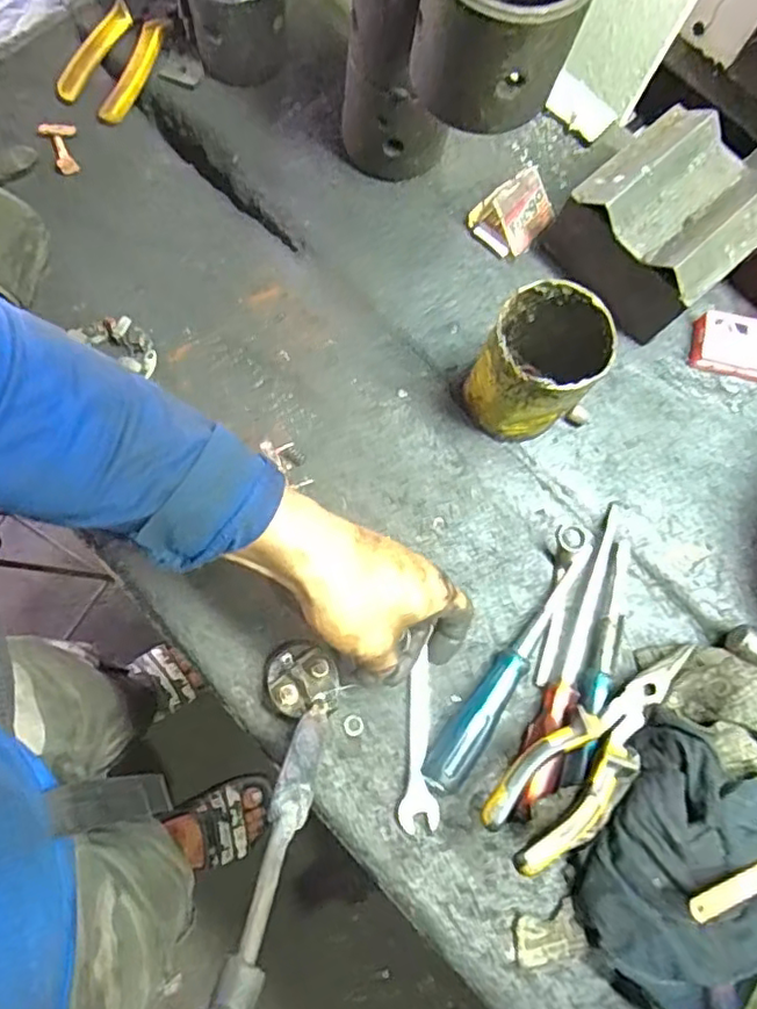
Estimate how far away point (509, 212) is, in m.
0.517
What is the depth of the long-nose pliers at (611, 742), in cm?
42.4
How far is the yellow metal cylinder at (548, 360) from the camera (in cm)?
46.8
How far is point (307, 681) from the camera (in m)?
0.440
